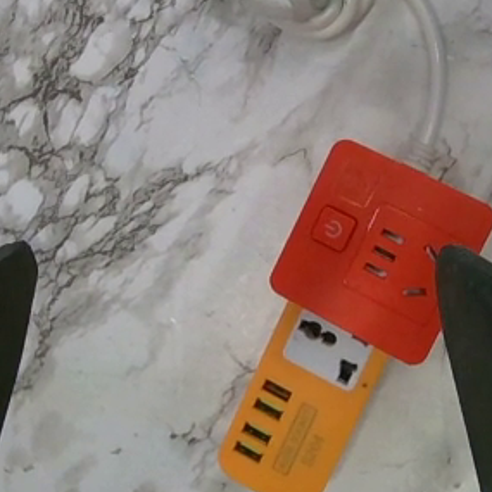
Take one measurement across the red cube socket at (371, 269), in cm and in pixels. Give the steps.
Actual size ≈ 5.8 cm
Edges: (343, 327), (420, 173)
Apparent size = sqrt((420 - 343)^2 + (327 - 173)^2) = 172 px
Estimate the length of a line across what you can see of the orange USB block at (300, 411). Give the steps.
Actual size ≈ 4.9 cm
Edges: (249, 387), (351, 436)
Apparent size = sqrt((351 - 249)^2 + (436 - 387)^2) = 113 px
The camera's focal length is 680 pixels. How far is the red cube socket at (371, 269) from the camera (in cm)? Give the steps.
Distance from the camera = focal length * actual size / apparent size = 680 * 5.8 / 172 = 22.9 cm
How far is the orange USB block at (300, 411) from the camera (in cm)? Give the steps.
Distance from the camera = focal length * actual size / apparent size = 680 * 4.9 / 113 = 29.5 cm
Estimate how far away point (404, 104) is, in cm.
31.4
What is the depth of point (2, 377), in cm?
13.1
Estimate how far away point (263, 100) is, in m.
0.33
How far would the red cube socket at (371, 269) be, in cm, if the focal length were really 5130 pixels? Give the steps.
Distance from the camera = focal length * actual size / apparent size = 5130 * 5.8 / 172 = 173.0 cm
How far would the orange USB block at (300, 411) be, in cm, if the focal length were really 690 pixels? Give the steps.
Distance from the camera = focal length * actual size / apparent size = 690 * 4.9 / 113 = 29.9 cm
